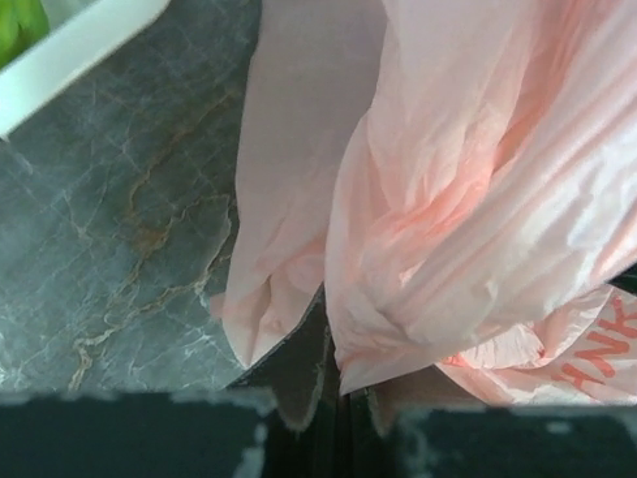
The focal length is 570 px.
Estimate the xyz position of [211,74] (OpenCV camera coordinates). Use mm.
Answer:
(-43, -67, 231)

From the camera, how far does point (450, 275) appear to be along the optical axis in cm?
8.3

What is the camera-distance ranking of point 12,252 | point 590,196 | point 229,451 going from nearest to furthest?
point 229,451, point 590,196, point 12,252

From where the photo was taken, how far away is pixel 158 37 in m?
0.22

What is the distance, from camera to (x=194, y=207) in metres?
0.23

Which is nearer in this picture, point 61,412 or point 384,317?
point 61,412

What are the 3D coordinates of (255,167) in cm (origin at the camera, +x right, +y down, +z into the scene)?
(-2.5, -3.0, 23.5)

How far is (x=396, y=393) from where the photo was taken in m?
0.08

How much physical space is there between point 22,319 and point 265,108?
0.12 metres

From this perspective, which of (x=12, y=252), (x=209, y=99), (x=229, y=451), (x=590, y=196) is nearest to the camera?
(x=229, y=451)

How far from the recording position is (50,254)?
212mm

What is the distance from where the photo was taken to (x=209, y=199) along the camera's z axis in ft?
0.76

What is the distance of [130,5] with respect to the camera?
0.14 m

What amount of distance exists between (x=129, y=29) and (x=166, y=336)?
12.8 centimetres

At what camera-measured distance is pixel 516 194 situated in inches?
3.07

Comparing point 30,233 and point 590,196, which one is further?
point 30,233

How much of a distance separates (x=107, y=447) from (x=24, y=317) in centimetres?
20.1

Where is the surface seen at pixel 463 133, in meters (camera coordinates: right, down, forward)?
(0.025, -0.018, 0.095)

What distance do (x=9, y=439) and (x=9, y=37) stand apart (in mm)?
146

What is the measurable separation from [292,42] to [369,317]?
0.17 meters

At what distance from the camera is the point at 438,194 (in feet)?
0.32
